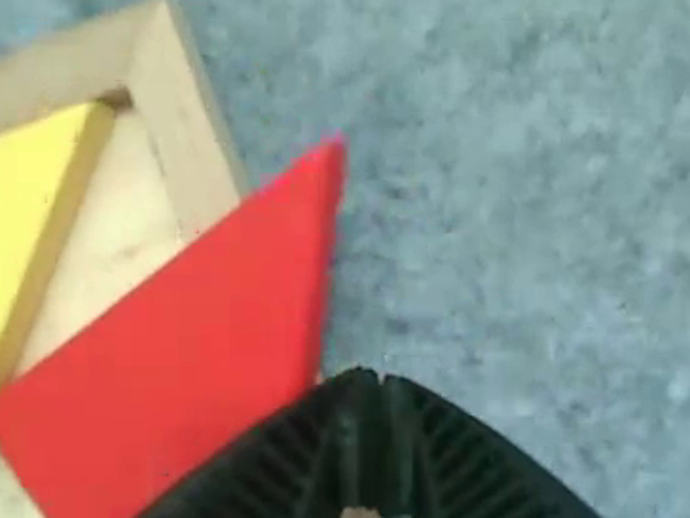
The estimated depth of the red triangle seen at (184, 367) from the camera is 123 millimeters.
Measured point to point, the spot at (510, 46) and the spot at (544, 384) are 51 millimeters apart.
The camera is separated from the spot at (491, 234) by 127 millimeters.
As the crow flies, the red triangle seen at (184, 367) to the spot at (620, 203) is 67 millimeters.
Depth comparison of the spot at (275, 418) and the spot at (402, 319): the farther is the spot at (402, 319).
